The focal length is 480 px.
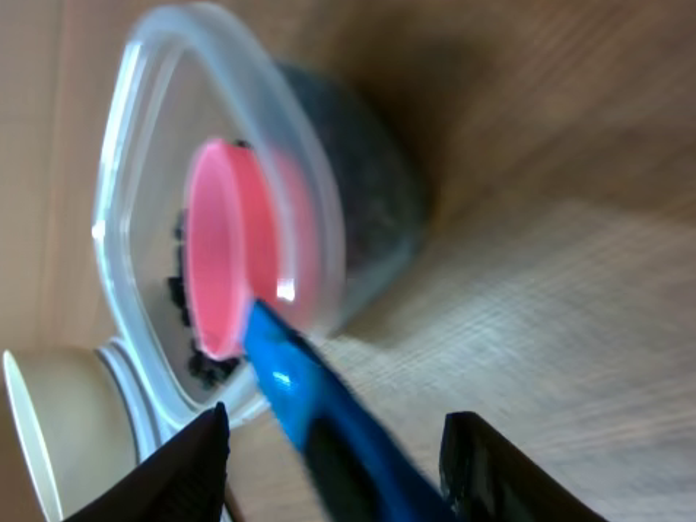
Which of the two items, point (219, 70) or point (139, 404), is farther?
point (139, 404)

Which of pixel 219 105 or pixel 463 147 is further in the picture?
pixel 219 105

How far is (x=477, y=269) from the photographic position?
164 mm

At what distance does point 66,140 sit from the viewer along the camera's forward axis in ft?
1.615

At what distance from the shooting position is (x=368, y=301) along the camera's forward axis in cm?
20.4

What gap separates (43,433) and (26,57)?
0.349m

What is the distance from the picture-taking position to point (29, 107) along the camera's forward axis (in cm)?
48.8

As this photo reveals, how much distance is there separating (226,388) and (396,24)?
0.465 feet

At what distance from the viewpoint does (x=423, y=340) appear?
0.188 m

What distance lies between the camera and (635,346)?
13.2cm

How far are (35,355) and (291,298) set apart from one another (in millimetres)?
351

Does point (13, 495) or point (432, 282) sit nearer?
point (432, 282)

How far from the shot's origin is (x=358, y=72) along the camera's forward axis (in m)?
0.183

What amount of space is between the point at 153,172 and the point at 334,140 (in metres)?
0.095

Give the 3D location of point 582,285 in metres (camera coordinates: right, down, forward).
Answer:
(0.069, 0.007, 0.139)

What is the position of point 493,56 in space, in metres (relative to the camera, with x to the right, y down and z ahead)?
(0.044, -0.062, 0.143)

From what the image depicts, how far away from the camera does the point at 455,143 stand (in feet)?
0.522

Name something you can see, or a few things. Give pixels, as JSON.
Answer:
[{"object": "pink scoop", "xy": [231, 248]}, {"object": "clear container", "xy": [362, 188]}]
